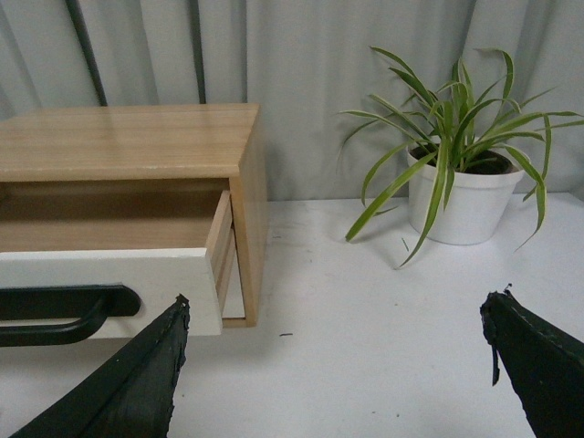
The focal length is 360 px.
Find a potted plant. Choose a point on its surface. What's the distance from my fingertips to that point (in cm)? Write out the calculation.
Where the fingertips would meet: pixel (320, 305), depth ≈ 10.0 cm
Potted plant: pixel (457, 161), depth ≈ 53.0 cm
Ahead = object depth - fingertip depth = 53.0 - 10.0 = 43.0 cm
Right of the fingertips ≈ 23.4 cm
Down from the fingertips ≈ -11.3 cm
Straight-line distance = √(ahead² + right² + down²) = √(43.0² + 23.4² + (-11.3)²) = 50.2 cm
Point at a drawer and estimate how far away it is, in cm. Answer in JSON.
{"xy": [155, 237], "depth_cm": 37.5}
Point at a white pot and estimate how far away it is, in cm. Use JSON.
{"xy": [479, 196], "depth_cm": 50.5}
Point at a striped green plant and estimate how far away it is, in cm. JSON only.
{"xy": [439, 127], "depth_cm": 52.1}
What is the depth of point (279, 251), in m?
0.565
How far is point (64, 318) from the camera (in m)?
0.251
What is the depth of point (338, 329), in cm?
42.8
